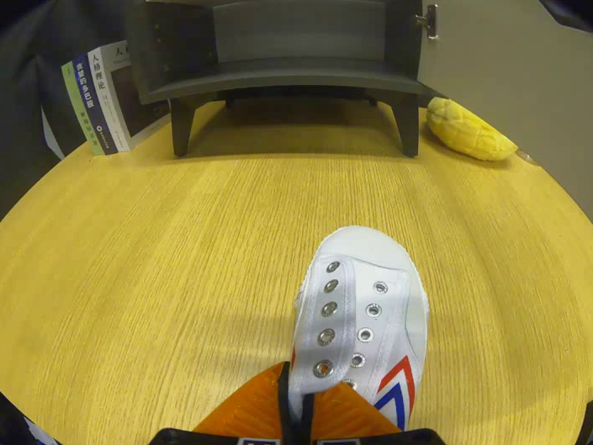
Input: Is the point at 470,346 more distant from the camera than 9 cm?
Output: Yes.
Input: The wooden table located at 134,280 or the point at 175,362, farther from camera?
Output: I think the wooden table located at 134,280.
Input: Of the point at 476,217 and the point at 449,288, which is a longer way from the camera?
Output: Looks like the point at 476,217.
Input: Distance from camera: which is greater, the point at 447,108 or the point at 452,287?
Output: the point at 447,108
Input: Estimate the distance between the camera and the point at 361,214. Use cm.
Output: It's about 23.9 cm away.
Input: Estimate the distance that separates the wooden table located at 134,280 and the point at 452,287. Use cm.
Output: About 25.5 cm, straight-line.
Input: dist the point at 476,217 to the point at 175,362 (cm)?
Output: It's about 29.7 cm.
